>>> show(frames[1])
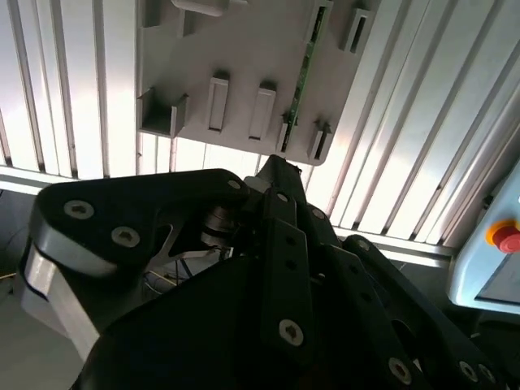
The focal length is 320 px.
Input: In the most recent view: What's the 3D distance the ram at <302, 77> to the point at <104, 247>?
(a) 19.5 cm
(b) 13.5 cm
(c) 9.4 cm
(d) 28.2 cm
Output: d
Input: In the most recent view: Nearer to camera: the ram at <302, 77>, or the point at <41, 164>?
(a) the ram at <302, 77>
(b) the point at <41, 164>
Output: a
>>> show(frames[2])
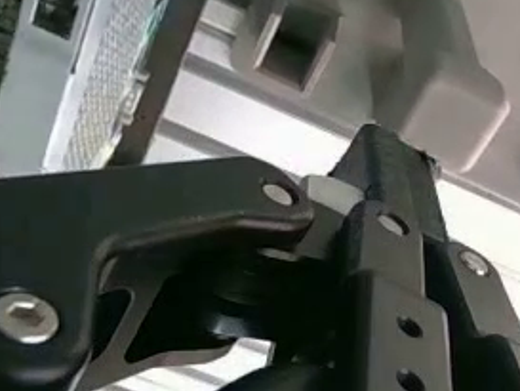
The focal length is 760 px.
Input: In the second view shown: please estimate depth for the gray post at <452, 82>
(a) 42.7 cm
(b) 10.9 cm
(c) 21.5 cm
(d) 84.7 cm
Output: c
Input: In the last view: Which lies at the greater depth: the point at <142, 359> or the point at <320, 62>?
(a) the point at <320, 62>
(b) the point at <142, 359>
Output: a
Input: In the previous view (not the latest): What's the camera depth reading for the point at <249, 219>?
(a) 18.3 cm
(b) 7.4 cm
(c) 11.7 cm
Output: c
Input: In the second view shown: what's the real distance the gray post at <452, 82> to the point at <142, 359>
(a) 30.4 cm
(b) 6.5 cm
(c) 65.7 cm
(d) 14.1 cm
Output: d
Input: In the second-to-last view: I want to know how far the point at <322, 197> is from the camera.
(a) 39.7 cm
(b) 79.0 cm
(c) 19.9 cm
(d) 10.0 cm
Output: a
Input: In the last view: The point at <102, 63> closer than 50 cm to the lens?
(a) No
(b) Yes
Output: b
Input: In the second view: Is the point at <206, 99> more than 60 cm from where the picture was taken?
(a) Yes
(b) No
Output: b
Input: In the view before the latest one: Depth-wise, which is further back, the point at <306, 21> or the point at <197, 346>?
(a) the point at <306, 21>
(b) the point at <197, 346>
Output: a
